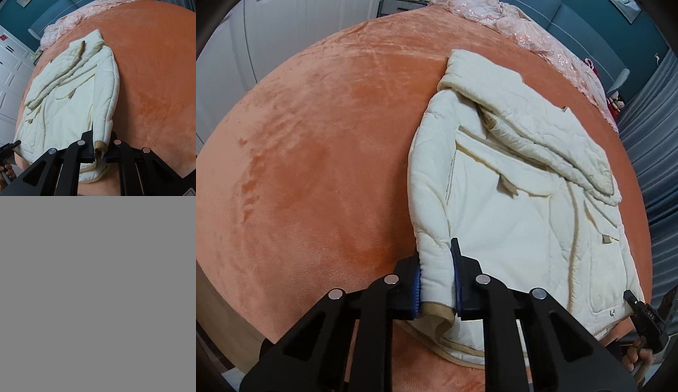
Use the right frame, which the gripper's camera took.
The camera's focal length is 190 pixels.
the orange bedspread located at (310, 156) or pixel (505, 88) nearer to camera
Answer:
the orange bedspread located at (310, 156)
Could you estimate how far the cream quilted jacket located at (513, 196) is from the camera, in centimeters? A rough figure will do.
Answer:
20 cm
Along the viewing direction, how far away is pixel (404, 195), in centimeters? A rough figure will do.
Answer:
18 cm
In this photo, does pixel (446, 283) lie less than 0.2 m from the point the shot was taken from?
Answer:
yep
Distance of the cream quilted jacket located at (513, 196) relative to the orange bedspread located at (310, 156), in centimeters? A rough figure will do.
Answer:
23 cm
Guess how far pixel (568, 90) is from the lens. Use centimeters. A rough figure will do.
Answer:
68 cm
